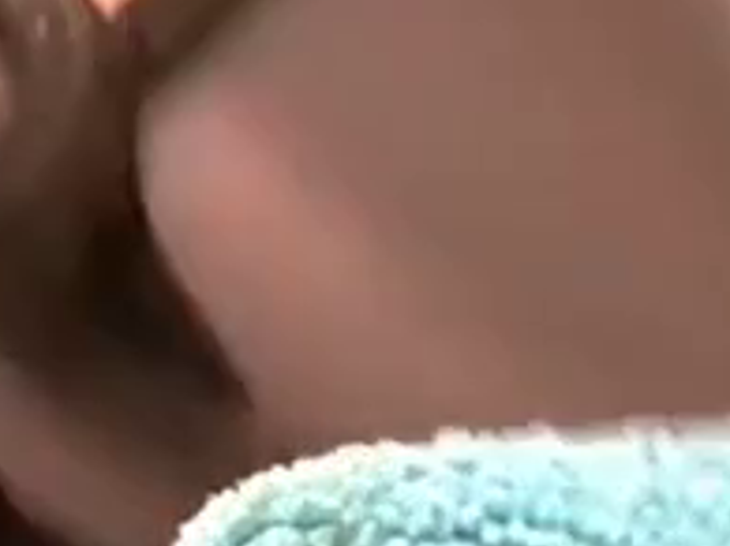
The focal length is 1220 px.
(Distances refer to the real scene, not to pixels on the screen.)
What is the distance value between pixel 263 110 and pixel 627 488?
427 mm

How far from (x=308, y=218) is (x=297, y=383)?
7.6cm

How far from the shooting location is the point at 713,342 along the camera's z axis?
339mm

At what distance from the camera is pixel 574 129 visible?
41.5cm

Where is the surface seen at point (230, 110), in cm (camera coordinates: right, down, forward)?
(-6.0, -6.9, 53.3)

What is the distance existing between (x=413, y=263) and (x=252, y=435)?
0.253 feet

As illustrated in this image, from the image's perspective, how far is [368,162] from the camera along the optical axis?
0.46 metres

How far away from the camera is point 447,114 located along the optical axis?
0.45 metres

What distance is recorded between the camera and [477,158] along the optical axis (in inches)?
16.93

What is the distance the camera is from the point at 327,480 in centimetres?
9.8

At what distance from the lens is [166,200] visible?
0.52 metres

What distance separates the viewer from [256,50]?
0.55 m

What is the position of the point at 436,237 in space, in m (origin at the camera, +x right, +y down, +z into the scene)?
(0.021, -0.011, 0.417)

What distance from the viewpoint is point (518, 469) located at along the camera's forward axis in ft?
0.33

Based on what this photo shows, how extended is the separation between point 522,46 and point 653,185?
0.303 ft

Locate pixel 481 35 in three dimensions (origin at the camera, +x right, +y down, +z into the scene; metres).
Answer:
(0.038, -0.084, 0.469)
